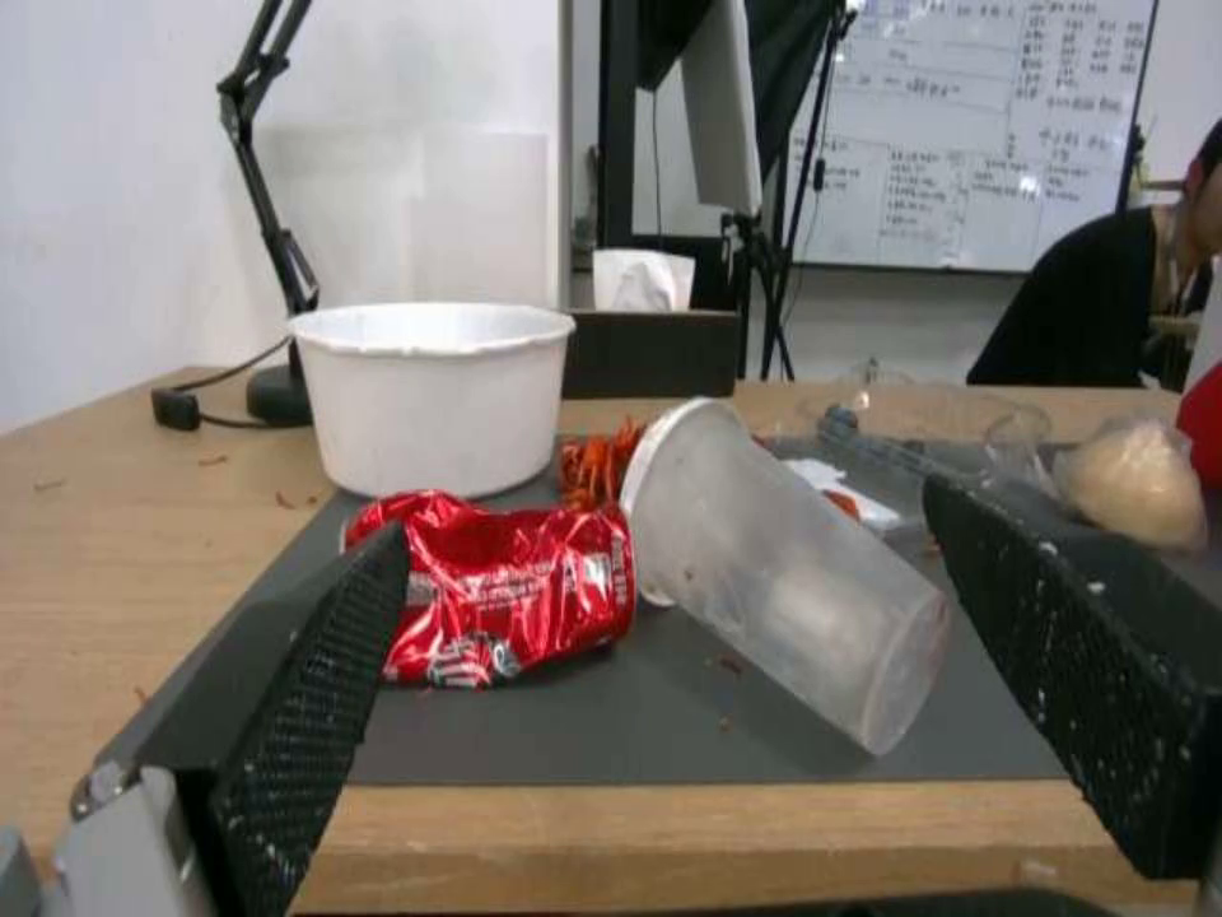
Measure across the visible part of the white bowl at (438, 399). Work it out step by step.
Actual size ~ 18.0 cm
Opposite edges: (311, 399), (559, 399)
Size in pixels = 559 - 311 = 248 px
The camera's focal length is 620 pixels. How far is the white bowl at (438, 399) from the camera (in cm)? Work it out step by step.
Depth = focal length * actual size / size in pixels = 620 * 18.0 / 248 = 45.0 cm
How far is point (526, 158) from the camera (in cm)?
72.9
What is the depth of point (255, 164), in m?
0.694
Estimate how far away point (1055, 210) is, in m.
2.542
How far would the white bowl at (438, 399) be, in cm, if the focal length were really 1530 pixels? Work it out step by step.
Depth = focal length * actual size / size in pixels = 1530 * 18.0 / 248 = 111.0 cm
